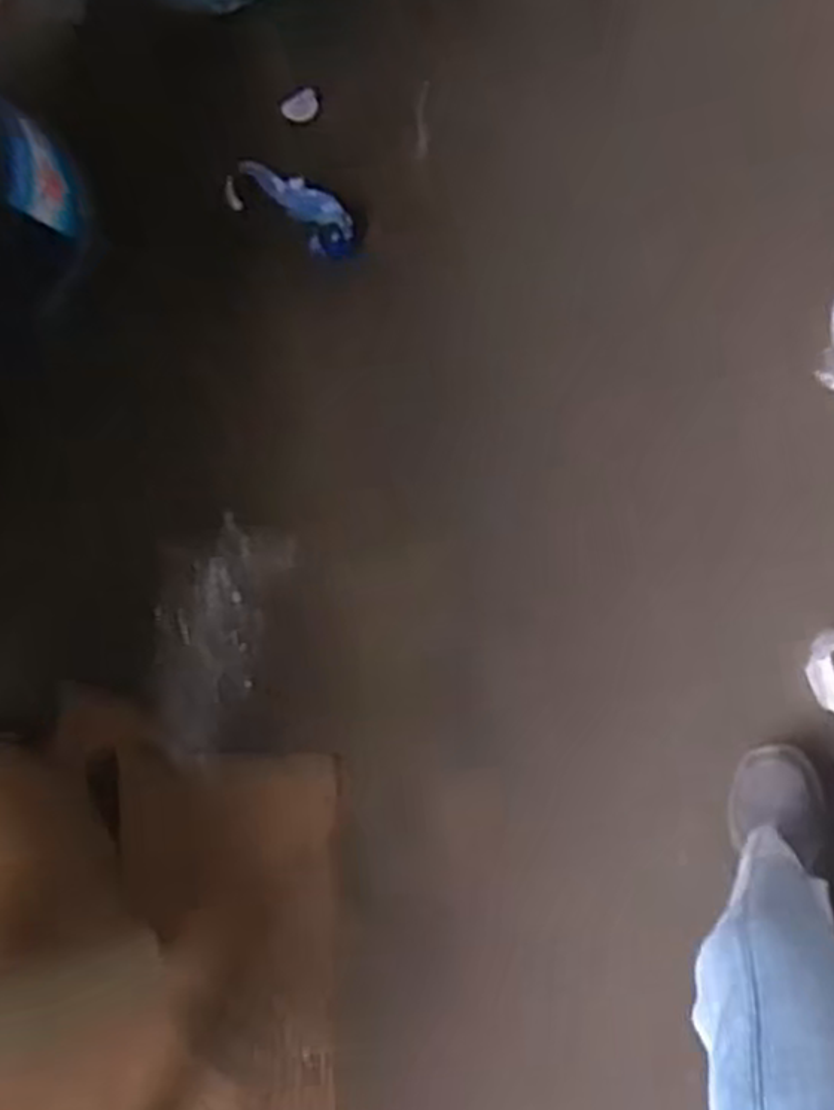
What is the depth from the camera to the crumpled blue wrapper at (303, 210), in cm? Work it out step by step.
Edge pixels: (250, 161), (342, 259)
True size across the line of sight: about 14.7 cm
Apparent size = sqrt((342 - 250)^2 + (259 - 161)^2) = 134 px
Focal length: about 1120 px
Distance from the camera = focal length * true size / apparent size = 1120 * 14.7 / 134 = 122.9 cm
